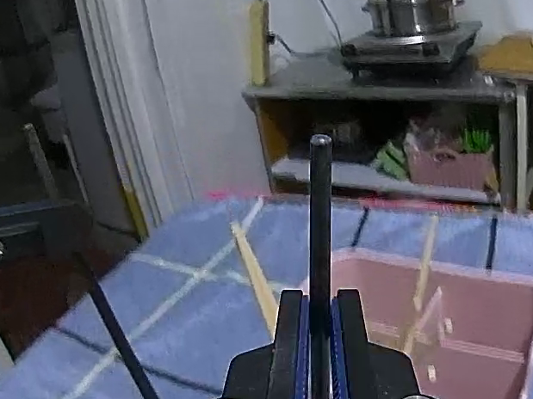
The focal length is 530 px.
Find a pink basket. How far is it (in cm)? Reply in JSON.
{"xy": [434, 168], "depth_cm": 130.9}
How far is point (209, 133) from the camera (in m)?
1.41
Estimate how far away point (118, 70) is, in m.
1.24
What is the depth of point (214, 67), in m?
1.38
